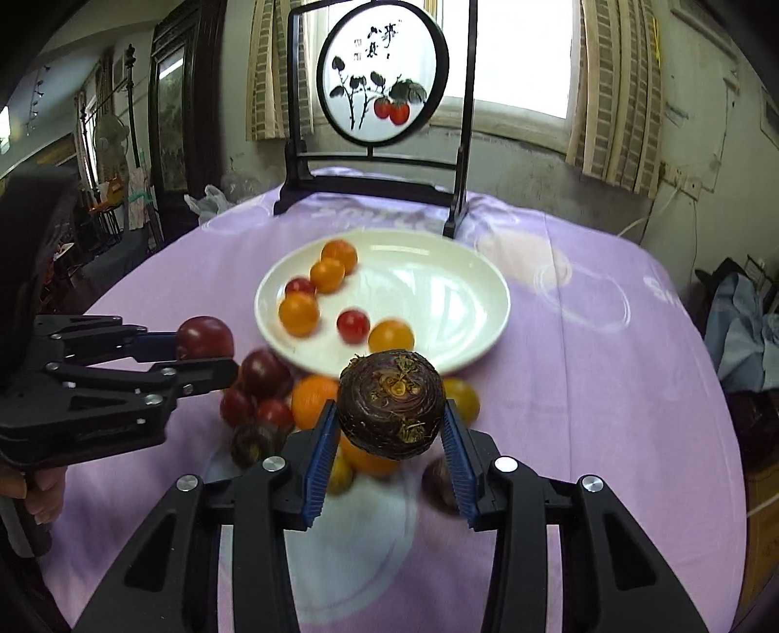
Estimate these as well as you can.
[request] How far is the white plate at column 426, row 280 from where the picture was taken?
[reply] 34.2 cm.
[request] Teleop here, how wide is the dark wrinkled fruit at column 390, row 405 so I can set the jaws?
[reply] 4.1 cm.
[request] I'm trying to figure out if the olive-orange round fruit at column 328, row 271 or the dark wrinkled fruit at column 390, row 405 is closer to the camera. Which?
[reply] The dark wrinkled fruit.
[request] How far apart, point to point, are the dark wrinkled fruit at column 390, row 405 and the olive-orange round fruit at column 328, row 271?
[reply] 23.3 cm.
